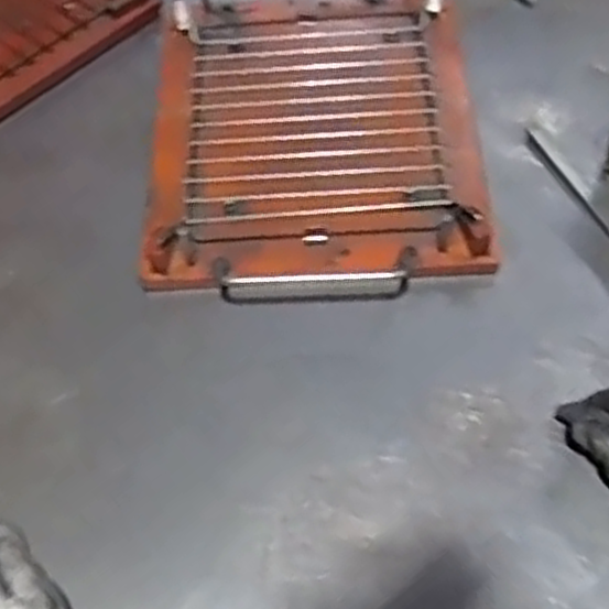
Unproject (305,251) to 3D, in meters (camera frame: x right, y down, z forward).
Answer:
(0.001, -0.037, 0.620)

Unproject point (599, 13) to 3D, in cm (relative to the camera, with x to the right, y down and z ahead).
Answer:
(25.1, -24.7, 76.8)

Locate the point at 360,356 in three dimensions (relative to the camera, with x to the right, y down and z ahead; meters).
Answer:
(0.037, 0.034, 0.575)

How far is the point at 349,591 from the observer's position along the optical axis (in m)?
0.49

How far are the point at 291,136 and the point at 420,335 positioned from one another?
20.7cm

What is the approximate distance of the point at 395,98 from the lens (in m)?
0.71

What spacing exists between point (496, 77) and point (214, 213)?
0.26 metres

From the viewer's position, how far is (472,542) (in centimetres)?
50.3

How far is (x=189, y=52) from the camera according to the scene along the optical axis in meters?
0.75

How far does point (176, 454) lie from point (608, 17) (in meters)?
0.53

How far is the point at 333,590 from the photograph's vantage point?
49.1 cm

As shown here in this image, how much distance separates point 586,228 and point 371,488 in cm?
24.8

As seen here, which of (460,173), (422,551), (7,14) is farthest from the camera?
(7,14)

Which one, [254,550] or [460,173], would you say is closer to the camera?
[254,550]

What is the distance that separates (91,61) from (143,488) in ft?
1.35

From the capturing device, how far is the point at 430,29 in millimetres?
749

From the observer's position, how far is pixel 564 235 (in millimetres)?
619

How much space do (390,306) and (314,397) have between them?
8.9 centimetres

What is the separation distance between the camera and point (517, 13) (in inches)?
30.22

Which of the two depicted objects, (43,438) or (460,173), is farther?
(460,173)

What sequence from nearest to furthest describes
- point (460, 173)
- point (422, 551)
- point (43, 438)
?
point (422, 551), point (43, 438), point (460, 173)

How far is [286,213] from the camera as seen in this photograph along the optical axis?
2.111 ft

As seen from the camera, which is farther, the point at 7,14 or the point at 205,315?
the point at 7,14
